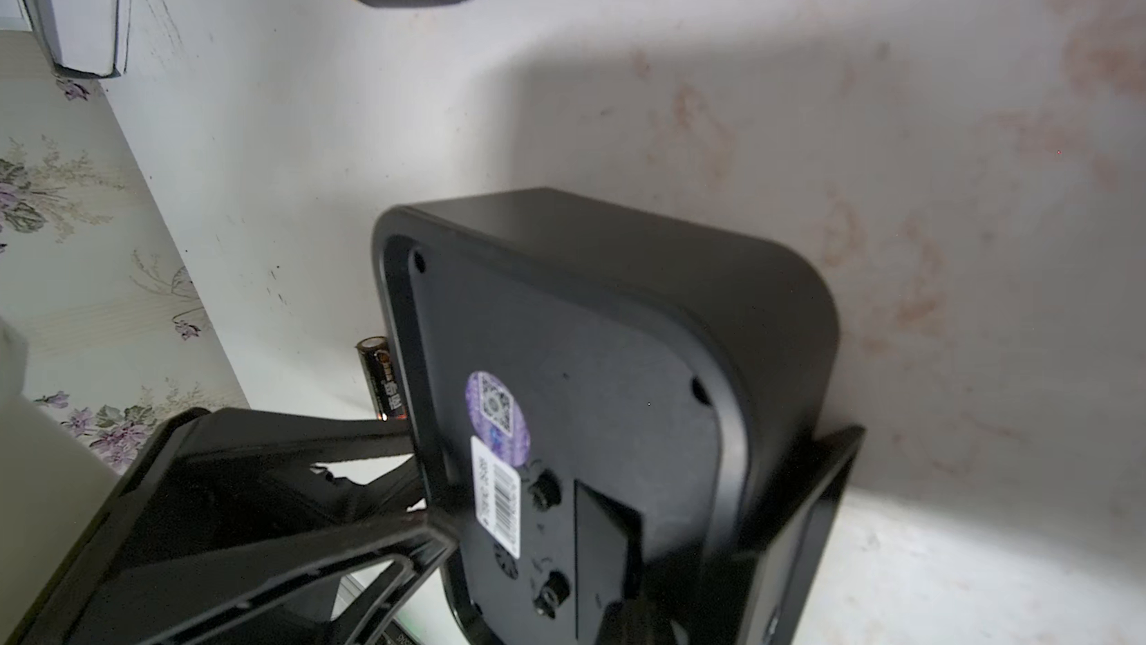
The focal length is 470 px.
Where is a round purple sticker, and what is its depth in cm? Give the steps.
Location: (491, 403)
Edge pixels: (475, 371), (518, 465)
Apparent size = sqrt((518 - 475)^2 + (465 - 371)^2) = 103 px
Real size ≈ 2.2 cm
Depth = focal length * real size / apparent size = 470 * 2.2 / 103 = 10.0 cm
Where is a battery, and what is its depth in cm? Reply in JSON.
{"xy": [375, 357], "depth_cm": 20.9}
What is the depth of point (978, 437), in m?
0.081
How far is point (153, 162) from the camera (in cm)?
41.3
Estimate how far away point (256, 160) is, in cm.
25.2
